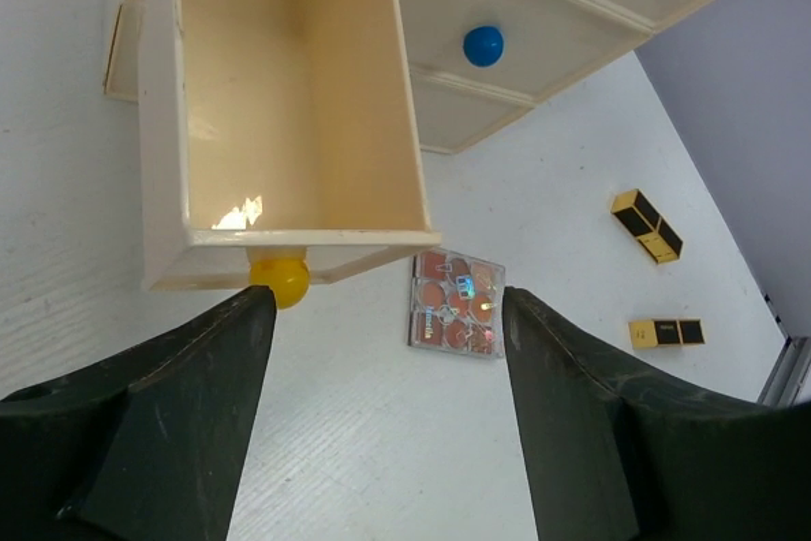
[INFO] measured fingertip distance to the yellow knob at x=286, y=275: 0.037 m
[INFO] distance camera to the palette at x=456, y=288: 0.355 m
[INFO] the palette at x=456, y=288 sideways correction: 0.039 m to the right
